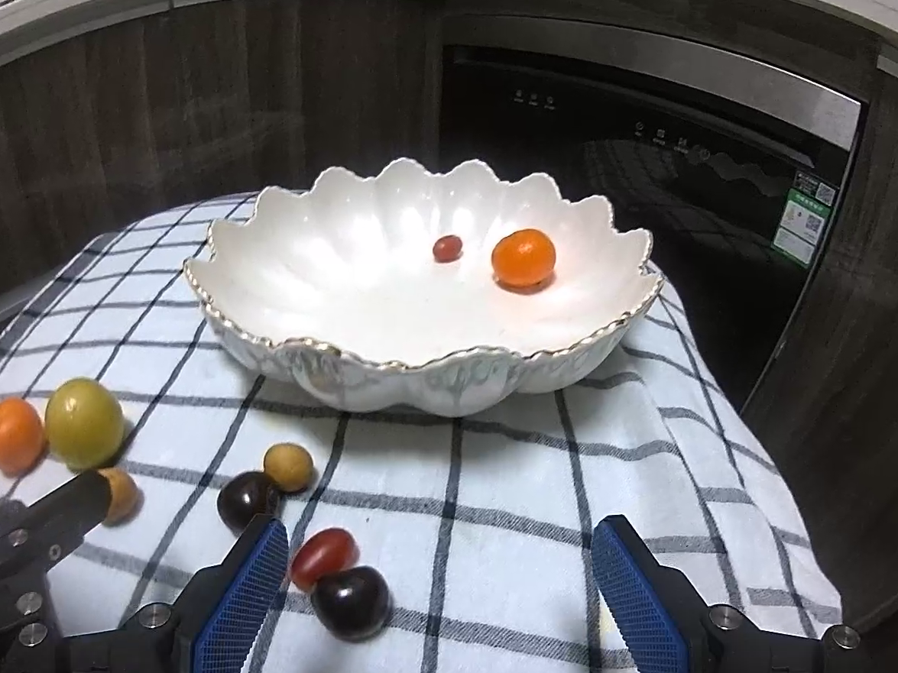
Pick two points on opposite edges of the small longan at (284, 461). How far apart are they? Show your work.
Actual span ≈ 2.5 cm
Endpoints: (271, 445), (308, 488)
Span in the image = √((308 − 271)² + (488 − 445)²) = 57 px
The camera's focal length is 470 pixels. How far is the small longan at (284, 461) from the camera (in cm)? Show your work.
Depth = focal length × actual span ÷ span in the image = 470 × 2.5 ÷ 57 = 20.6 cm
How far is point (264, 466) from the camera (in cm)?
19.9
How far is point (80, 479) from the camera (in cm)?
12.1
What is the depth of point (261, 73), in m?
0.510
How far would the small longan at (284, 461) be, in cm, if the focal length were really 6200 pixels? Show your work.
Depth = focal length × actual span ÷ span in the image = 6200 × 2.5 ÷ 57 = 271.9 cm
